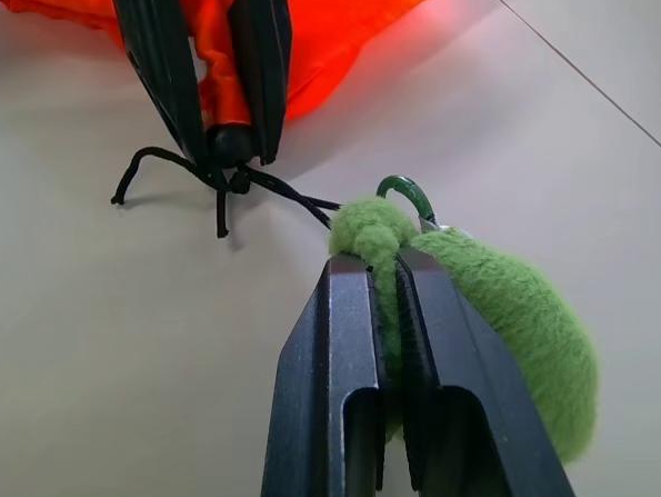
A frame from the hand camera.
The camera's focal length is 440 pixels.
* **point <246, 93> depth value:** 14 centimeters.
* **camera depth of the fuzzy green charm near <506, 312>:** 9 centimeters.
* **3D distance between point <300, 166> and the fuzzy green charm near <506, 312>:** 11 centimeters.
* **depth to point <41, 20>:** 19 centimeters.
